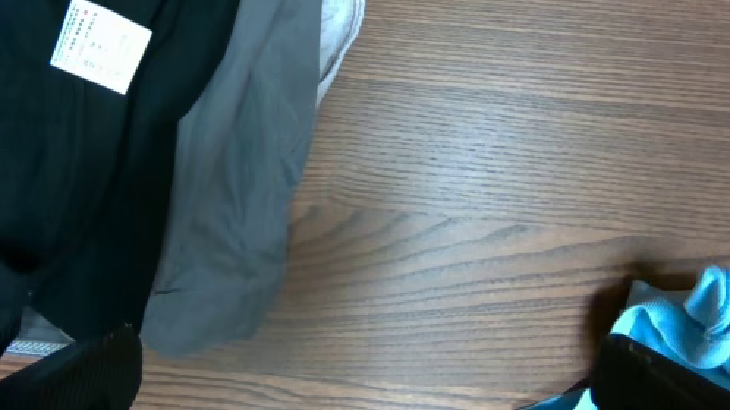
Prompt: From the camera's point of view, which is nearer: point (x=307, y=84) or point (x=151, y=164)?
Response: point (x=151, y=164)

Prompt: What distance is point (x=623, y=240) from the camera at?
Response: about 13.2 in

Prompt: depth of point (x=204, y=31)
Response: about 7.6 in

Prompt: Compute the norm of the vector from point (x=204, y=31) to point (x=307, y=84).
Response: about 2.7 in

Prompt: Which sits closer to the camera, point (x=293, y=85) or point (x=380, y=281), in this frame?
Response: point (x=293, y=85)

Prompt: Point (x=356, y=49) — depth?
Response: about 12.7 in

